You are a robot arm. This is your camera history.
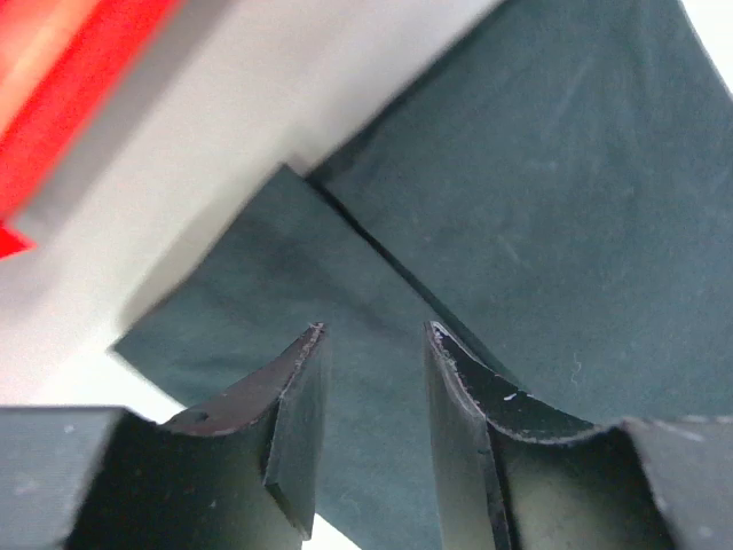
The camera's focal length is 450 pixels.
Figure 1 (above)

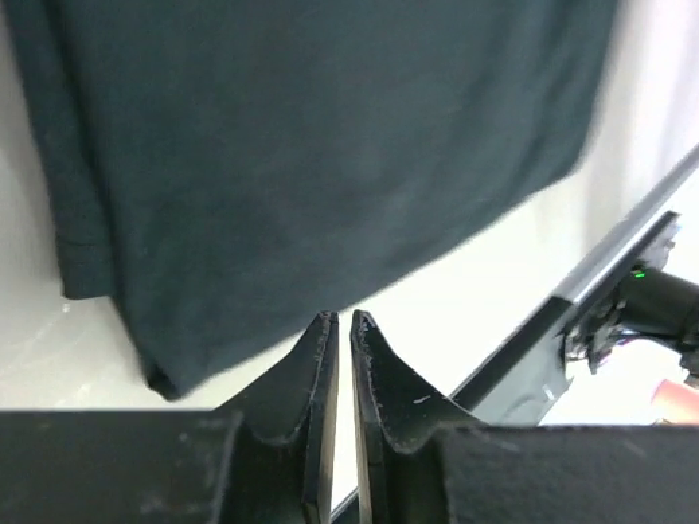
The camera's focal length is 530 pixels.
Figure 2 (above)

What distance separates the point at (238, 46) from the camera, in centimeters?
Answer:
13.4 centimeters.
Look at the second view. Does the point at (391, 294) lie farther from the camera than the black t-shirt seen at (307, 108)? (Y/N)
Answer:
Y.
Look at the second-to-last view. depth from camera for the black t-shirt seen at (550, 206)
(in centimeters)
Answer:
18.4 centimeters.
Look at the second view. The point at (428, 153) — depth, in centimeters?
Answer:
19.5 centimeters.
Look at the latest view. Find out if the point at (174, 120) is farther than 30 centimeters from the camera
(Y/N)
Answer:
N.
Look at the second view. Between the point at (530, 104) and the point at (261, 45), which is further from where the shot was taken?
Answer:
The point at (530, 104).
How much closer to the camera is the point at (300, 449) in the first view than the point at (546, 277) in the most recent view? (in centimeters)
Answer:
29.0 centimeters.
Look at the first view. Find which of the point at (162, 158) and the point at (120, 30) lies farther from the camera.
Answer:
The point at (162, 158).
